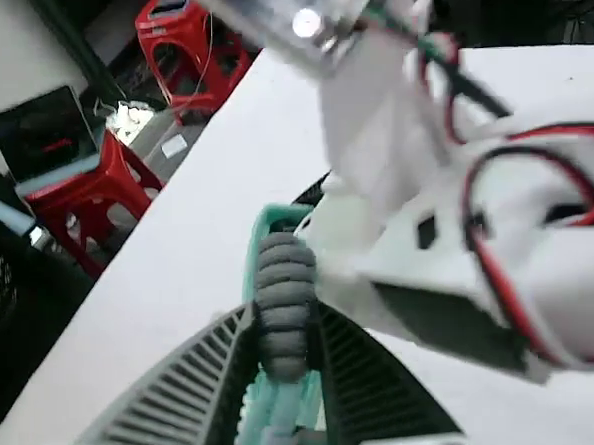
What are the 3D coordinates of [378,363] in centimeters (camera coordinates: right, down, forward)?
(1.8, 3.2, 10.3)

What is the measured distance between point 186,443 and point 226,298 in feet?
1.240

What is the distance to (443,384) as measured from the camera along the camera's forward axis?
0.345 m

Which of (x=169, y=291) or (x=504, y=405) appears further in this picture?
(x=169, y=291)

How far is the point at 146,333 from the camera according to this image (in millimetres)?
461

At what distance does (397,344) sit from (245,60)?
1.895 meters

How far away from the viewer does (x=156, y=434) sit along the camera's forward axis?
81 mm

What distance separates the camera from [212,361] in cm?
10.4

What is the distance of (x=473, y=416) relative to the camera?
0.326m

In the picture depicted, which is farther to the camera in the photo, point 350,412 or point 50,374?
point 50,374

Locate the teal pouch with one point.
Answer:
(274, 218)

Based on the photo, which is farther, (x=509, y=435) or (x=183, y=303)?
(x=183, y=303)

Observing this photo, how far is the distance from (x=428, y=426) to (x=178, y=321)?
0.404 metres

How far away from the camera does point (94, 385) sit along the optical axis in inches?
17.62

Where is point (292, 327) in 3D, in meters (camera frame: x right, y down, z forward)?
(-0.001, 0.029, 0.123)

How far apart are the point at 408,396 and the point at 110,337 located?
450 millimetres

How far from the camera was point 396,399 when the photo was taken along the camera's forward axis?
91 millimetres

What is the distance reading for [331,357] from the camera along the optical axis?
107mm
